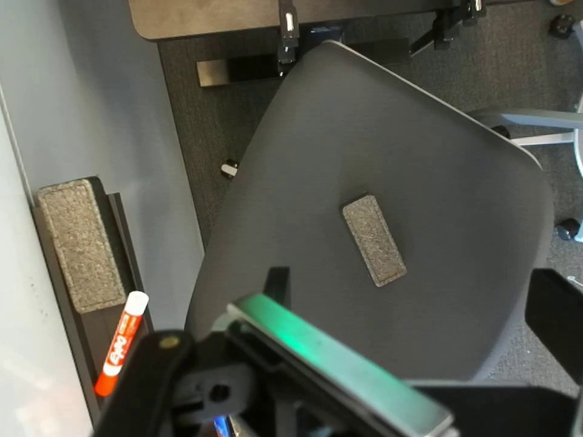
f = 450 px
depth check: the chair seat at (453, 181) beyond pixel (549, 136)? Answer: No.
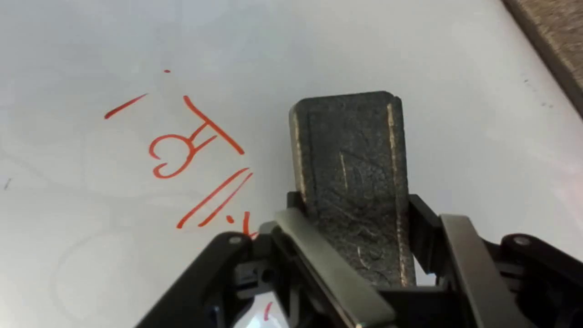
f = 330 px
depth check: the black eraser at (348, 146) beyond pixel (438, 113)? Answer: No.
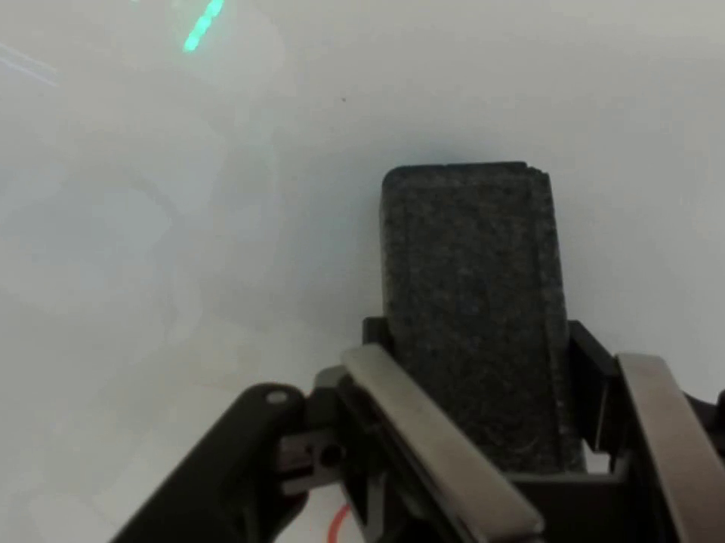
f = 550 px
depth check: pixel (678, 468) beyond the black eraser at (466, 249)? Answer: No.
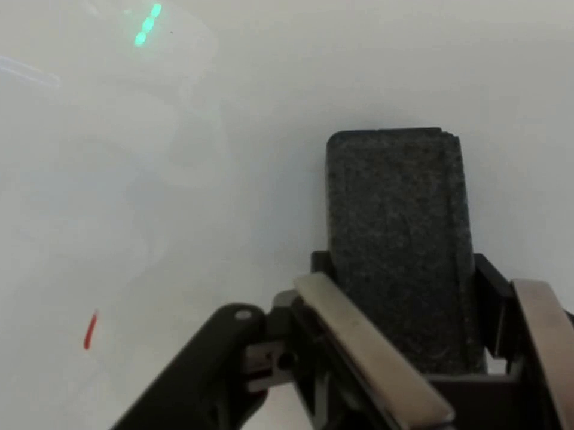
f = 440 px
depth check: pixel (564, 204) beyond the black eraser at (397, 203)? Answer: Yes.
